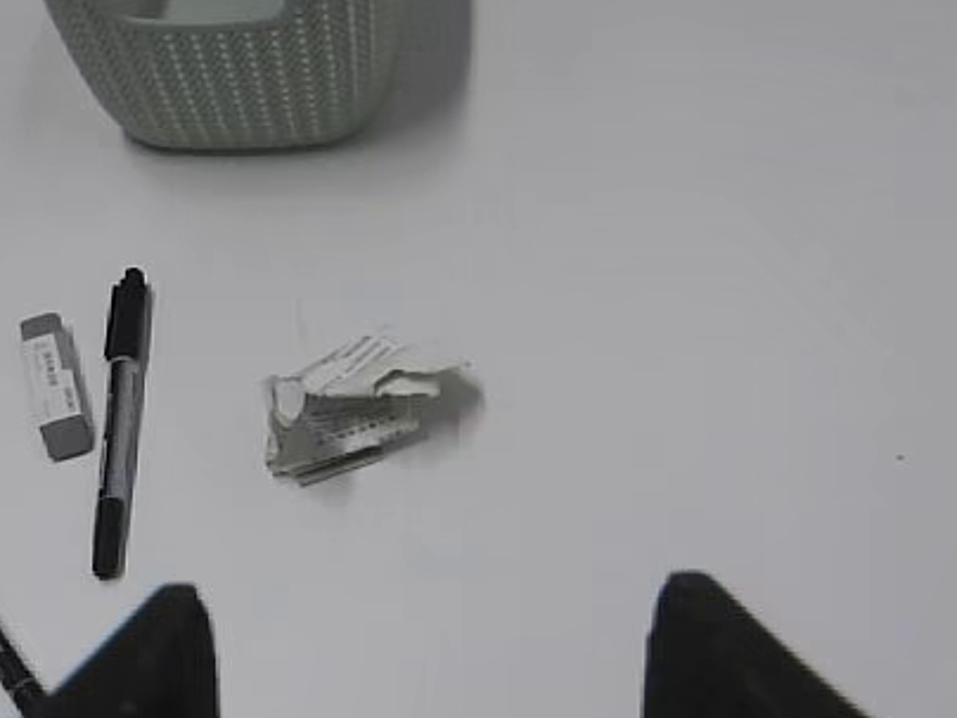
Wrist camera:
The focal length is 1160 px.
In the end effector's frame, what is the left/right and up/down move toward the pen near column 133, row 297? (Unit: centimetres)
11.1 cm to the left, 7.0 cm down.

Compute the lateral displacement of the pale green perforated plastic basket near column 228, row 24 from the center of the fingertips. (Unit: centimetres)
7.2 cm to the left.

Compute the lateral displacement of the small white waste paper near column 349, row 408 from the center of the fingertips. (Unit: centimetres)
2.5 cm to the left.

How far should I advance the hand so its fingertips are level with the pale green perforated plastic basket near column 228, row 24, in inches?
14.8 in.

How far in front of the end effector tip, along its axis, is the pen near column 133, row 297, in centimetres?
33.9 cm.

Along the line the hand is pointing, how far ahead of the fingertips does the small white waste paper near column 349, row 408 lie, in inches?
10.9 in.

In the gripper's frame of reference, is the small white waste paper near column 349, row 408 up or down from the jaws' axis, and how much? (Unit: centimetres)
9.1 cm down.

